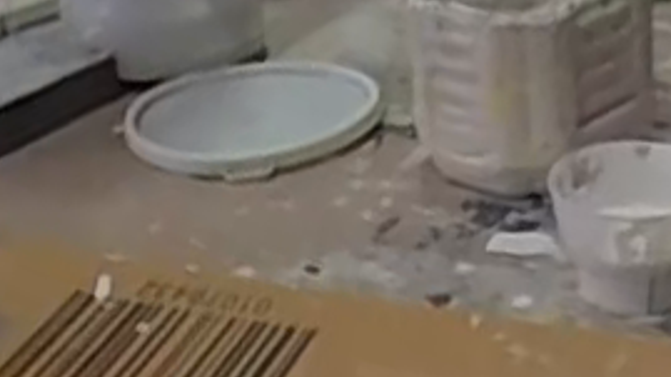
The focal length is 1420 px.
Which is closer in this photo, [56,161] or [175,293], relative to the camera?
[175,293]

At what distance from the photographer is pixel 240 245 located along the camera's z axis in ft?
1.983

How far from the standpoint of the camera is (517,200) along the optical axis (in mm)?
619

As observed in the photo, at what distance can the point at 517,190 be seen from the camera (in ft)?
2.025

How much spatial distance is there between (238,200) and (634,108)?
0.600 feet

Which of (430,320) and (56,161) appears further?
(56,161)

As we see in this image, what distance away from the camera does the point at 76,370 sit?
50.3 centimetres

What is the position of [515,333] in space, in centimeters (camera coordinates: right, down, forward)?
(6.3, 5.1, 49.2)

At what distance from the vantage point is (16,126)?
27.96 inches

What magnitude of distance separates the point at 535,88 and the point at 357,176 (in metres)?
0.106

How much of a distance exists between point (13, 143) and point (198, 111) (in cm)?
9.4

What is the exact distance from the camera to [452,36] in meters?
0.595

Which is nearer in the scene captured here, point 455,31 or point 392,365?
point 392,365

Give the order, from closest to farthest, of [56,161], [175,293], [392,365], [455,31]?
[392,365] → [175,293] → [455,31] → [56,161]

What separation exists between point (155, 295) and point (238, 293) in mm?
31

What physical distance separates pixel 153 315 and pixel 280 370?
6.4 cm

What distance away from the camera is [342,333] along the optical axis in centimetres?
50.3

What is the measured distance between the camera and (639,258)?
505 mm

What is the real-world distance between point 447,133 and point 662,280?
14.3 centimetres

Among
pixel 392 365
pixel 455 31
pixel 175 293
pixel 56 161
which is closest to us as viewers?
pixel 392 365

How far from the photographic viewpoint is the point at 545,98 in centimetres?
59.0

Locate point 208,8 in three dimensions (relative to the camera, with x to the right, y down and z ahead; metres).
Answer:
(-0.068, -0.097, 0.780)

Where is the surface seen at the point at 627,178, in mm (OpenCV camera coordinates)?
(115, -4, 550)
